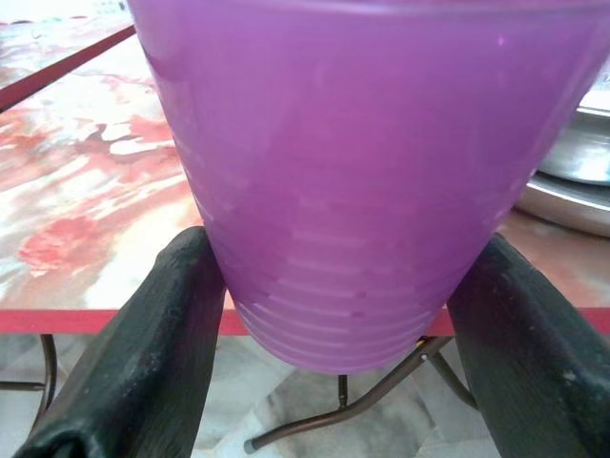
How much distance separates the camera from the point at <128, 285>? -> 201 mm
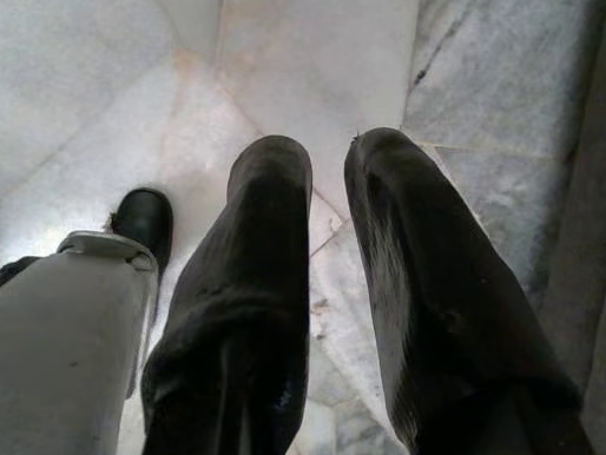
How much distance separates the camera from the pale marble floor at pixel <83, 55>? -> 608 mm
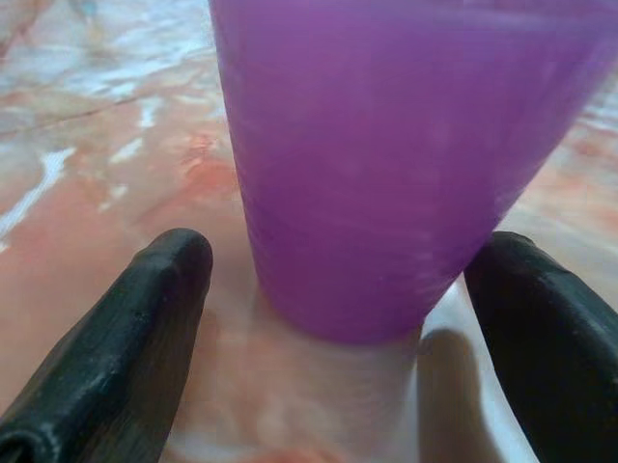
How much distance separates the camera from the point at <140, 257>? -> 78 mm
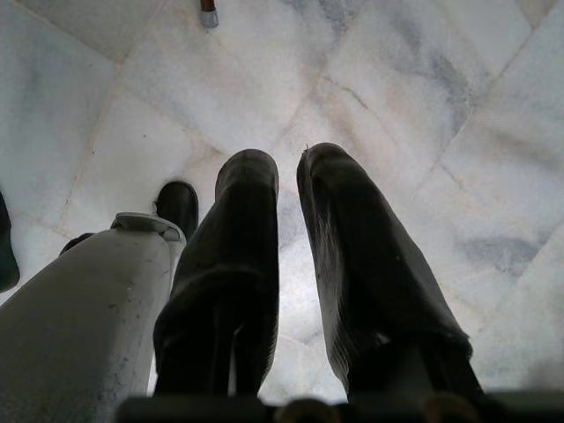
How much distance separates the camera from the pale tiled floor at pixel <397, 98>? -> 683 mm
